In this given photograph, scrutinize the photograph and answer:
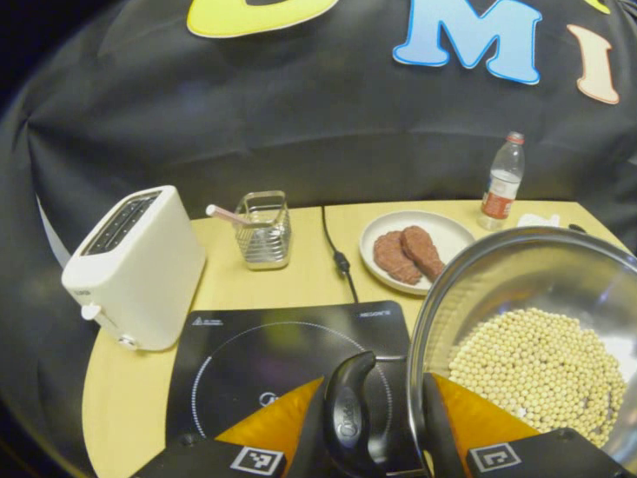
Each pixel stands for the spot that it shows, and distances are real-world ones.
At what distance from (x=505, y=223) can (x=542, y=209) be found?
18.8 centimetres

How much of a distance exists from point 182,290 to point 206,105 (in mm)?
397

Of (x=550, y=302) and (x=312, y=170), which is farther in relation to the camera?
(x=312, y=170)

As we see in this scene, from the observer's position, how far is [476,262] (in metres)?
0.18

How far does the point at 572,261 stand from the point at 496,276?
88 millimetres

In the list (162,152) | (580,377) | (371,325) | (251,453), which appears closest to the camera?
(251,453)

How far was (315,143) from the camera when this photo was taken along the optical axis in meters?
0.54

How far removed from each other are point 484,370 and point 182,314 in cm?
41.5

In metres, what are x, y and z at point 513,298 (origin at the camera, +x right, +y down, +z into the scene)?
(0.171, 0.059, 0.197)

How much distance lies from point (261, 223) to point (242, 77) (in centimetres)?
32.9

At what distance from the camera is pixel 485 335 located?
0.613 ft

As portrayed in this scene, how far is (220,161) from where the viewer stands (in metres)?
0.56

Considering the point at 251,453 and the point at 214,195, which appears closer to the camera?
the point at 251,453

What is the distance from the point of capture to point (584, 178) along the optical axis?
0.53 meters

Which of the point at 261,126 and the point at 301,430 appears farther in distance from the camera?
the point at 261,126

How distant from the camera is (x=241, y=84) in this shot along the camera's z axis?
1.467ft

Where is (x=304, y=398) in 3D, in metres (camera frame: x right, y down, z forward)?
(-0.010, 0.086, 0.114)

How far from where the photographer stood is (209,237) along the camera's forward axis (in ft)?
1.93

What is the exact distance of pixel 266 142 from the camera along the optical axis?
532 millimetres

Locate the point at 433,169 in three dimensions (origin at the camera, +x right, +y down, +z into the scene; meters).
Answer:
(0.252, -0.185, 0.571)

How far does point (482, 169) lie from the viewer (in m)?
0.56

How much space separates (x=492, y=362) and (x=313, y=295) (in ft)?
0.96

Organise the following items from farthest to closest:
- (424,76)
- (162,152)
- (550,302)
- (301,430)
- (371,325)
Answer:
(162,152) → (424,76) → (371,325) → (550,302) → (301,430)
